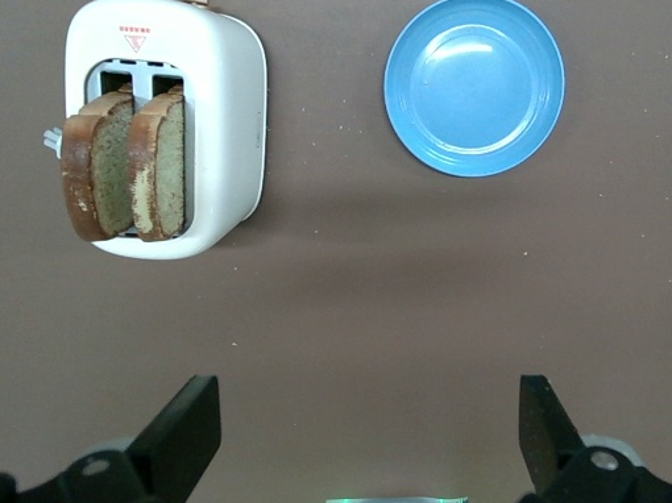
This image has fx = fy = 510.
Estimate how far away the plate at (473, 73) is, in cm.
56.2
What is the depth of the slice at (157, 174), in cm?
38.9
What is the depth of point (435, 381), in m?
0.660
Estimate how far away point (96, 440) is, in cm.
65.9
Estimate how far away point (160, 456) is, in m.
0.115
